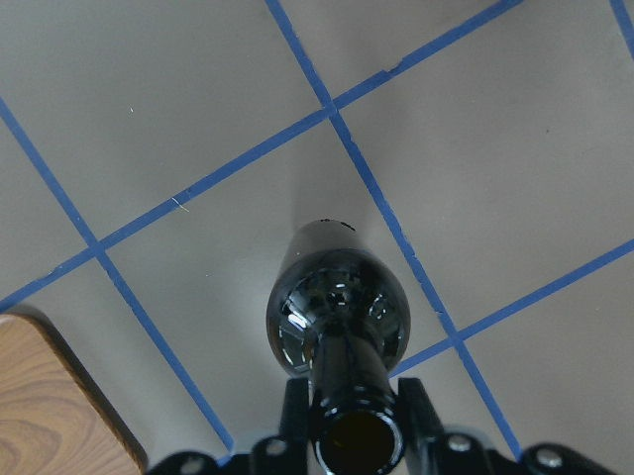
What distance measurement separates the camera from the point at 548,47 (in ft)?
1.250

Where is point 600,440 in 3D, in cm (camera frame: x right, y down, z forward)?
(27.9, 20.2, 45.4)

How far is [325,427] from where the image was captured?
13.3 cm

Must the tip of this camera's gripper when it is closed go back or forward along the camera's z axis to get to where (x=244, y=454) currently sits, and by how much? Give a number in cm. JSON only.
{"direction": "back", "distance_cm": 4.1}

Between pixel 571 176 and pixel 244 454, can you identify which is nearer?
pixel 244 454

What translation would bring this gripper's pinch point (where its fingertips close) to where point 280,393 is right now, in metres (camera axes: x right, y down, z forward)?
(-0.048, 0.092, 0.283)

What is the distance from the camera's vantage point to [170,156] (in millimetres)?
398

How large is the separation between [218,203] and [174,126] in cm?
7.5

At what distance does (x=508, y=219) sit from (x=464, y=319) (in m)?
0.100

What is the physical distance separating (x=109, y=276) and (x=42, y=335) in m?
0.088

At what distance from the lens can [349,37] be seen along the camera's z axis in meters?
0.380

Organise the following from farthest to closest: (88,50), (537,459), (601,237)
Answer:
1. (601,237)
2. (88,50)
3. (537,459)

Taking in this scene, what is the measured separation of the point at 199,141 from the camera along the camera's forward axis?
0.396 m

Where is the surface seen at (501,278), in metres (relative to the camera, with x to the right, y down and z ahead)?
(0.167, 0.037, 0.420)

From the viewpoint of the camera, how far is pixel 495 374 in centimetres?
43.9

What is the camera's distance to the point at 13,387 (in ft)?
1.441

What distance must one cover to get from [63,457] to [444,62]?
0.515 metres

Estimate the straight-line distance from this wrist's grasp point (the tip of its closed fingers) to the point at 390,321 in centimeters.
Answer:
6.0

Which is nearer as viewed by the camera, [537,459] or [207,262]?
[537,459]

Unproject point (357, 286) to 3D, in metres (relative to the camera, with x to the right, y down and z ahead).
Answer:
(0.018, 0.023, 0.212)

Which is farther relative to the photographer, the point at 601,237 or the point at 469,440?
the point at 601,237

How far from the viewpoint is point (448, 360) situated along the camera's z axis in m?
0.436

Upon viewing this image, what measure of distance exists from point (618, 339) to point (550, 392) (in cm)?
8.0

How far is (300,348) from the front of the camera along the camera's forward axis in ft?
0.684

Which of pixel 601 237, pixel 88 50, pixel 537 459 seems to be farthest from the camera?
pixel 601 237

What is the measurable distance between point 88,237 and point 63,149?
78 mm

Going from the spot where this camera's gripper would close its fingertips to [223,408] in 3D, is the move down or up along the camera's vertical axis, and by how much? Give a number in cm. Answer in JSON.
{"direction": "down", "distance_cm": 10.8}
